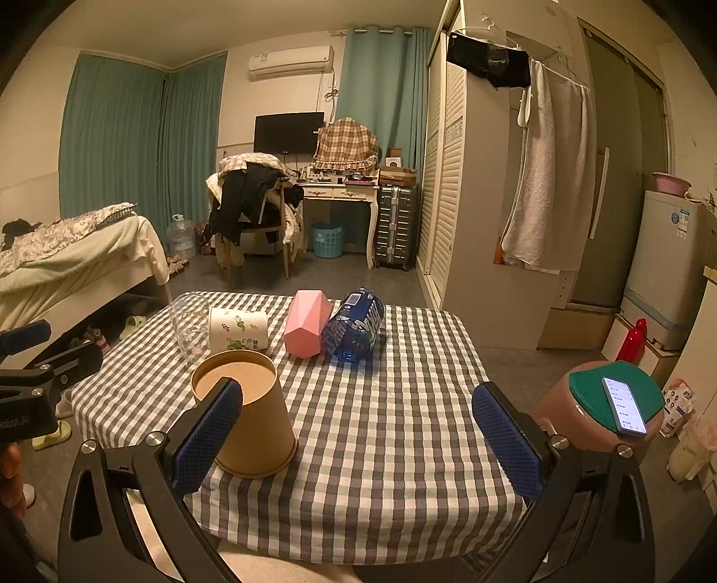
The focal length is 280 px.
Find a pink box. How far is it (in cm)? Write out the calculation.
Location: (309, 310)
Edges: (287, 318), (323, 327)
Size in pixels = √((323 - 287)² + (327 - 318)²) = 37 px
Physical size ≈ 5.2 cm
Depth = focal length × physical size / size in pixels = 280 × 5.2 / 37 = 39.4 cm
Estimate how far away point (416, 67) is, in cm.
190.7
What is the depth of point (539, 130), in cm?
82.3
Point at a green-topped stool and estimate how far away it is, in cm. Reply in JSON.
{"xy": [576, 410], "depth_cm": 33.9}
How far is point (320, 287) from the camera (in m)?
1.96
